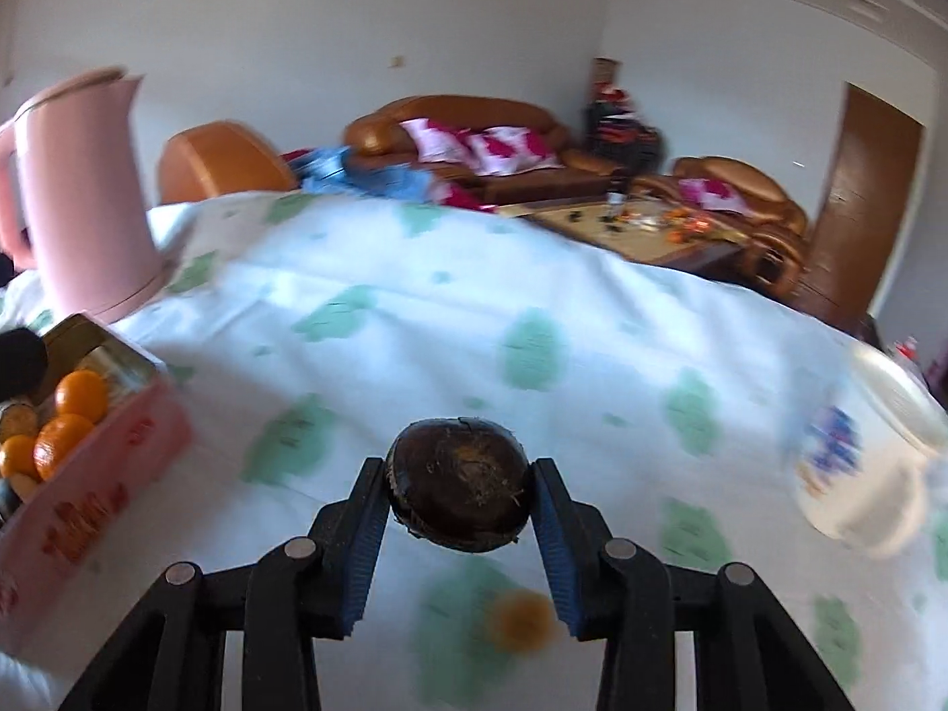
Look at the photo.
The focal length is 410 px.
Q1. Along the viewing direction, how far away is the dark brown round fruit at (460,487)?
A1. 10 cm

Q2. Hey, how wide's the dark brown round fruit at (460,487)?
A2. 4 cm

